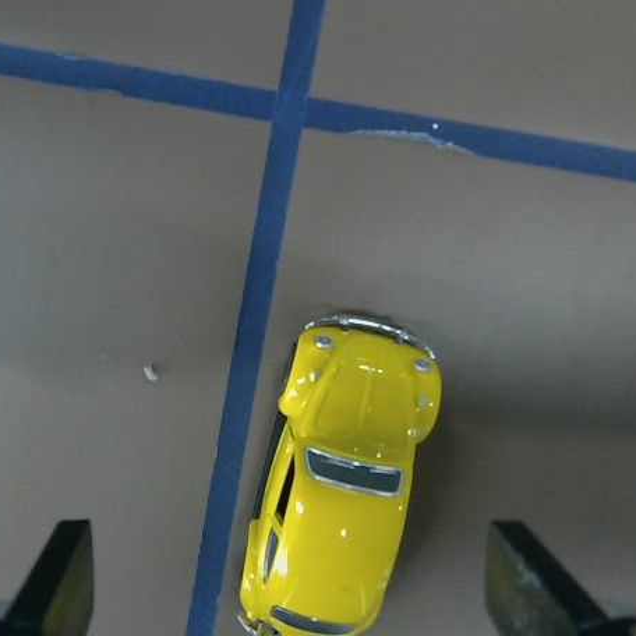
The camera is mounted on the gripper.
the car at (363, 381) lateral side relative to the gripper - right
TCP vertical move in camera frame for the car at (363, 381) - up
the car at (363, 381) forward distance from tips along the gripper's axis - 0.9 in
